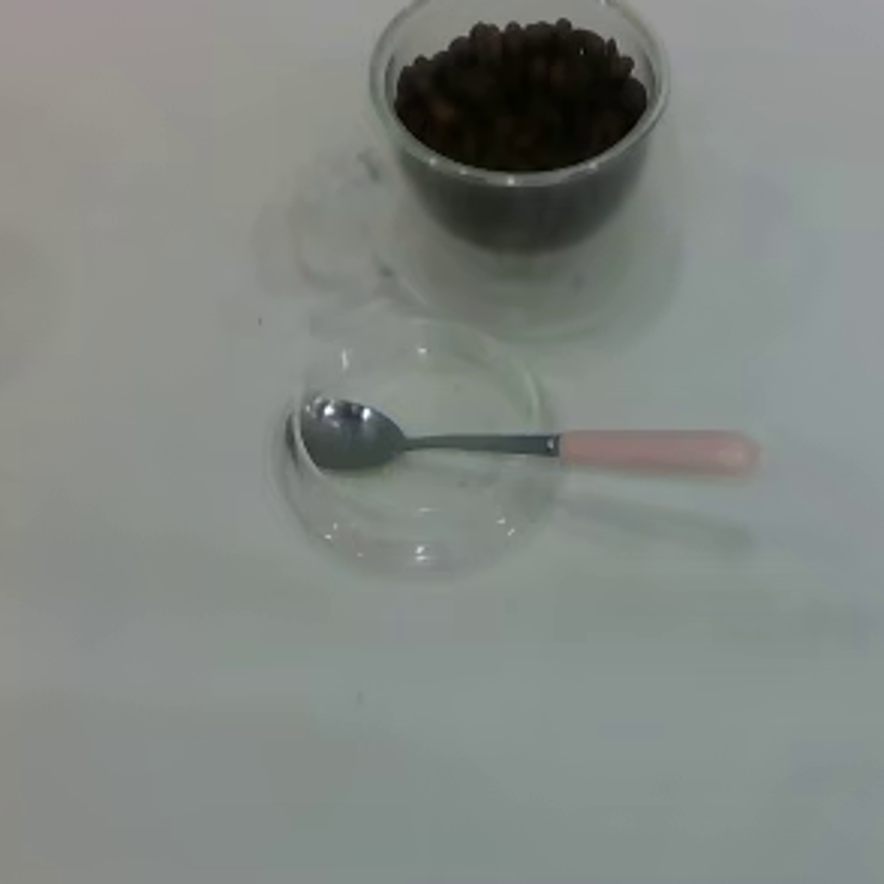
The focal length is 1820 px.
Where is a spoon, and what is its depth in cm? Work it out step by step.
Position in the image: (347, 434)
Endpoints: (296, 434), (744, 438)
Size in pixels = √((744 − 296)² + (438 − 434)²) = 448 px
Real size ≈ 13.8 cm
Depth = focal length × real size / size in pixels = 1820 × 13.8 / 448 = 56.1 cm
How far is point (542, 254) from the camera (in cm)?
56.3
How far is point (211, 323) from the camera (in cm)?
58.7
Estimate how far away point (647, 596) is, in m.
0.541
